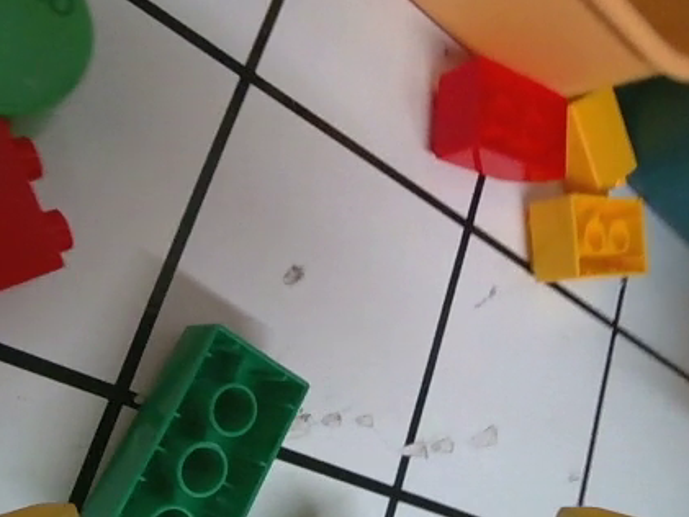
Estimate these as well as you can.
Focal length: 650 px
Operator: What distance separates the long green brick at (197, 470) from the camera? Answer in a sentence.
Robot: The long green brick at (197, 470) sits about 156 millimeters away.
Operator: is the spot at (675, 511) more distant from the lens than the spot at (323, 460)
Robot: Yep
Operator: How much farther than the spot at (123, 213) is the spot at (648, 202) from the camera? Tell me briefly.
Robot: By about 146 millimeters.
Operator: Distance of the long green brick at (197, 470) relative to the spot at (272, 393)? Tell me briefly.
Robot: Best guess: 27 millimeters.
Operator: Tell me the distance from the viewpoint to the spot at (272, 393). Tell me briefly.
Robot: 168 millimeters or so.
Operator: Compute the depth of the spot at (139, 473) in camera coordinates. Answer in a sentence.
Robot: Its depth is about 139 millimeters.
